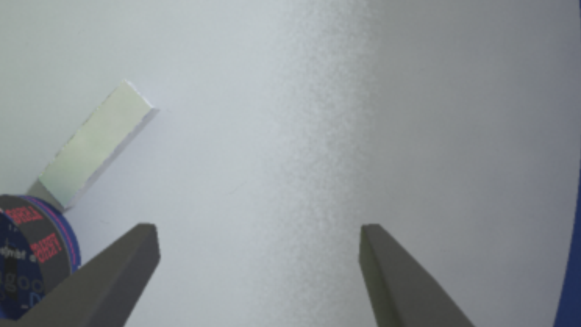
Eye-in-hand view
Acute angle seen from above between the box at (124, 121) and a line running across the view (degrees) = 46°
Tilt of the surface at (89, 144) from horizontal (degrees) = 0°
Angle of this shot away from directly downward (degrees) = 7°
